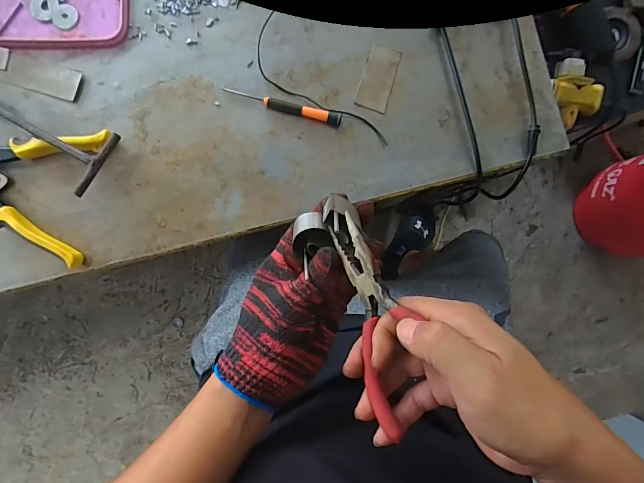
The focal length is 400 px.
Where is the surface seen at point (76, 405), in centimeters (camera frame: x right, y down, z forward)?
(-72.5, 48.4, 118.5)

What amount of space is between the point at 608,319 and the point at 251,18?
1404mm

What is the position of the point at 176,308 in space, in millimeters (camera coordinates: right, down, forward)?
(-441, 203, 1215)

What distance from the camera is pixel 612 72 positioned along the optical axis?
2.168 feet

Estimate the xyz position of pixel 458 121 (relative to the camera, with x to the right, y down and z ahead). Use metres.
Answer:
(0.171, -0.150, 0.503)

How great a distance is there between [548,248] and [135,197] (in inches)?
49.54

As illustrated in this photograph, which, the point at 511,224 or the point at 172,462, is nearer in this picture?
the point at 172,462

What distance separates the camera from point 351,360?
276mm

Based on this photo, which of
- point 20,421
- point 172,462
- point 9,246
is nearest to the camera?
point 172,462

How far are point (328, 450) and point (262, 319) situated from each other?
0.350 ft

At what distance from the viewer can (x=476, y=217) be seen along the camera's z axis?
1277 mm

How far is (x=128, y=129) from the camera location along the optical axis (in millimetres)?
478

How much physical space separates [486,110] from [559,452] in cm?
42.0

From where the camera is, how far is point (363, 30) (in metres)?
0.497

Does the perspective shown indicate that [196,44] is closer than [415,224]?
Yes

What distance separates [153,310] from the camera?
47.41 inches

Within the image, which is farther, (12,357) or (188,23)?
(12,357)

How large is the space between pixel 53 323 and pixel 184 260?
0.413 m

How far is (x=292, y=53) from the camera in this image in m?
0.492

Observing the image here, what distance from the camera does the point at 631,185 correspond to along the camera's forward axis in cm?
103.9

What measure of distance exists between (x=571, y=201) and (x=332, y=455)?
4.273 ft

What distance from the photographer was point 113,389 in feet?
3.908

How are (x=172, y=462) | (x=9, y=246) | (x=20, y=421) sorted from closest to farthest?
(x=172, y=462) < (x=9, y=246) < (x=20, y=421)
